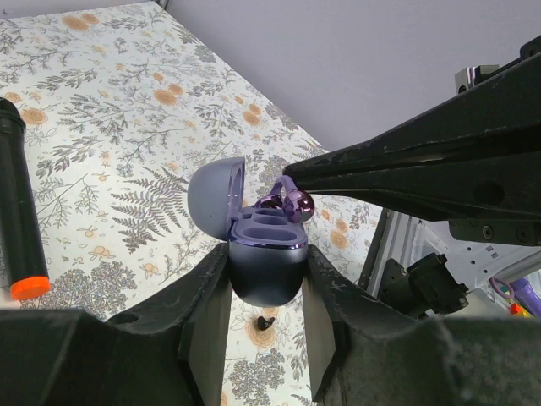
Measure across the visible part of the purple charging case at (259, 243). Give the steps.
True size ≈ 5.3 cm
Opposite edges: (212, 162), (292, 298)
Apparent size = √((292 - 212)² + (298 - 162)²) = 158 px
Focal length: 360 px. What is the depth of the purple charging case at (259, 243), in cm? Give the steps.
Depth = focal length · true size / apparent size = 360 · 5.3 / 158 = 12.1 cm
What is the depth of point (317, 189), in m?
0.149
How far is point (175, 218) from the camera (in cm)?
50.6
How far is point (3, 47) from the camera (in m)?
0.521
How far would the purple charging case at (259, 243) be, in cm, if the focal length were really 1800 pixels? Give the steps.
Depth = focal length · true size / apparent size = 1800 · 5.3 / 158 = 60.4 cm
